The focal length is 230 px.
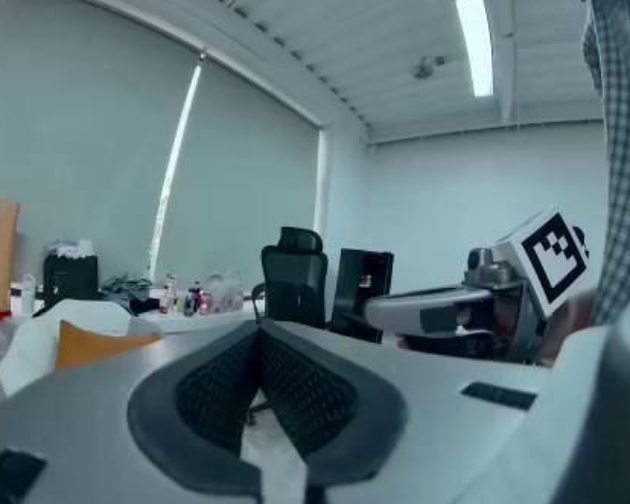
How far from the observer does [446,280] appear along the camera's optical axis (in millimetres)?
2858

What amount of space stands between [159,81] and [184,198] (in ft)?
3.088

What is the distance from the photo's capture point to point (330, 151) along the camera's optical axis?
8.713ft

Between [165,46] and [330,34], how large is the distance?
142.2 cm

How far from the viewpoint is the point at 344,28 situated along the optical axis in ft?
4.697

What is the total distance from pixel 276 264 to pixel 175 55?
1.802 metres

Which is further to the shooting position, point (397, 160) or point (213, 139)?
point (397, 160)

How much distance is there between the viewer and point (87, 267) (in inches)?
37.80

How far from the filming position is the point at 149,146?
120.7 cm

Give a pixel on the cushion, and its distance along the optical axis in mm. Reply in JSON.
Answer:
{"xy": [105, 343], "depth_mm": 759}

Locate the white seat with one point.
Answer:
[34, 343]

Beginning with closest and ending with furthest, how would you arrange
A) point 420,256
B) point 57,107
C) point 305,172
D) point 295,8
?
point 57,107 < point 295,8 < point 305,172 < point 420,256

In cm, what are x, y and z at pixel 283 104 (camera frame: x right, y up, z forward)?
(-27.1, 158.4, 215.7)

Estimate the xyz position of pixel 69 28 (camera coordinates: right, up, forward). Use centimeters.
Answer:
(-149.3, 142.2, 47.6)

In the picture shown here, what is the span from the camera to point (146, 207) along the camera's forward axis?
4.218 feet

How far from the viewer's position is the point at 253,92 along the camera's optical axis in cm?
182.3

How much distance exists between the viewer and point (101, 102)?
2.796ft

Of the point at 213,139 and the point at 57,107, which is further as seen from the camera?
the point at 213,139

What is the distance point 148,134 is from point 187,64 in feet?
2.366
